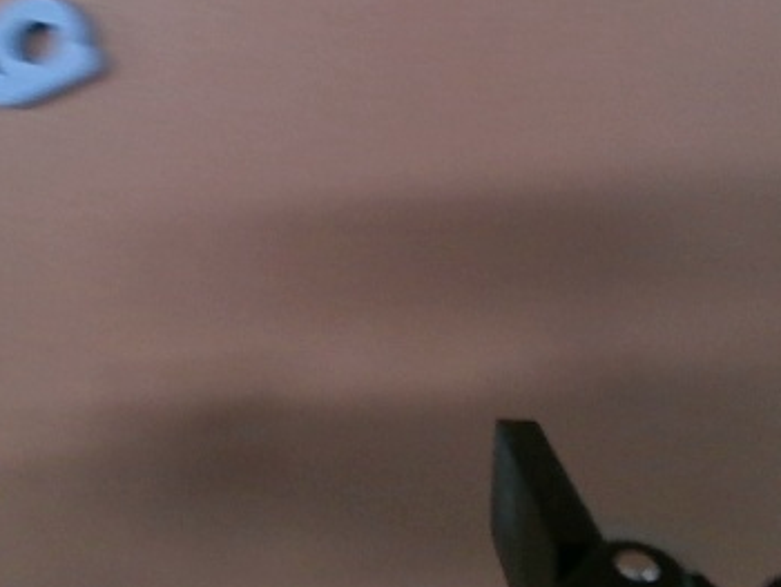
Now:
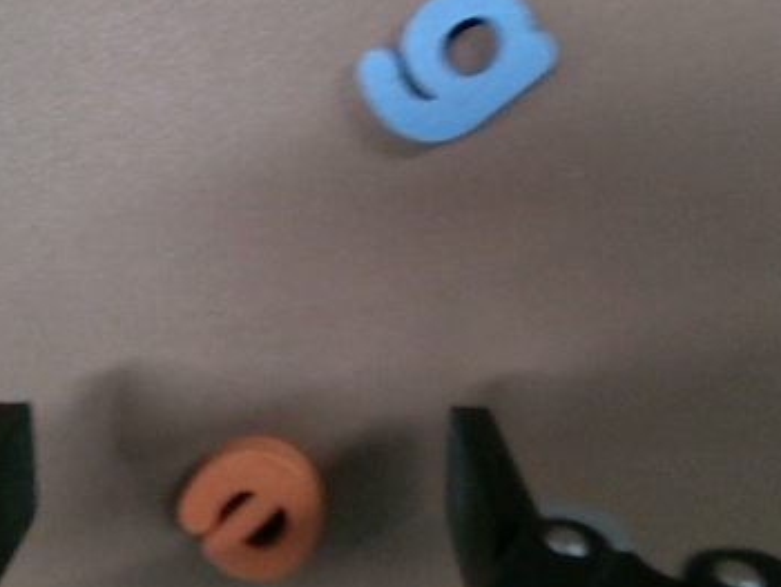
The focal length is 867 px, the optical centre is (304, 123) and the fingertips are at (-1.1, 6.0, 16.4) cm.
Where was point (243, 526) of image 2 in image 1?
out of view
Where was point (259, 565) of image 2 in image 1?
out of view
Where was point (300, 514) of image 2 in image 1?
out of view
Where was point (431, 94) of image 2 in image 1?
out of view
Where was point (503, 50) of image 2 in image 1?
[58, 51]
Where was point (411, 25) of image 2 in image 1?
out of view
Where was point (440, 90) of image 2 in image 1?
[5, 68]
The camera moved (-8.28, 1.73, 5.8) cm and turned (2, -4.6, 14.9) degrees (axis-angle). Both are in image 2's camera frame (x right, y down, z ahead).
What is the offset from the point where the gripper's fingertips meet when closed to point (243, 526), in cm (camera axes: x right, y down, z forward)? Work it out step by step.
Match in image 1: out of view, so can't triangulate
Estimated depth ≈ 16.4 cm
Right of the camera = (x − centre x) × depth / focal length = (243 − 304) × 16.4 / 867 = -1.2 cm
Down from the camera = (y − centre y) × depth / focal length = (526 − 123) × 16.4 / 867 = 7.6 cm
From the fingertips = (right, down, depth) − fingertips = (-1.2, 7.6, 16.4) − (-1.1, 6.0, 16.4) = (-0.1, 1.6, 0.0) cm
If I closed now, would that point be between the fingertips? maybe
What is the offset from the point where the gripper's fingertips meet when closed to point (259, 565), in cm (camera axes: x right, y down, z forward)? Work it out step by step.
Match in image 1: out of view, so can't triangulate
Estimated depth ≈ 16.3 cm
Right of the camera = (x − centre x) × depth / focal length = (259 − 304) × 16.3 / 867 = -0.8 cm
Down from the camera = (y − centre y) × depth / focal length = (565 − 123) × 16.3 / 867 = 8.3 cm
From the fingertips = (right, down, depth) − fingertips = (-0.8, 8.3, 16.3) − (-1.1, 6.0, 16.4) = (0.3, 2.3, -0.1) cm
If I closed now, would that point be between the fingertips? no
